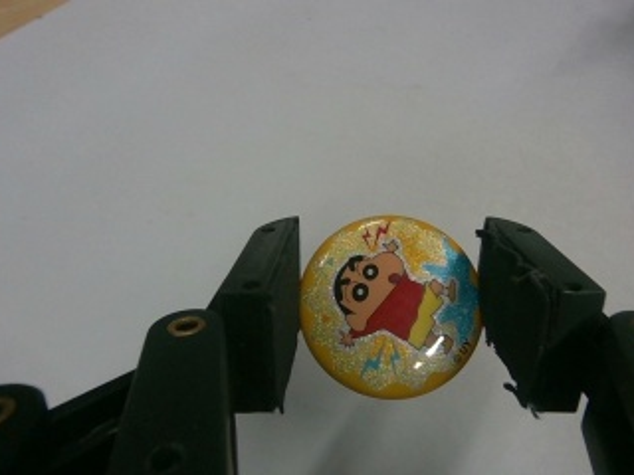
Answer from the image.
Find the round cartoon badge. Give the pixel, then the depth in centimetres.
(391, 305), 8.7 centimetres
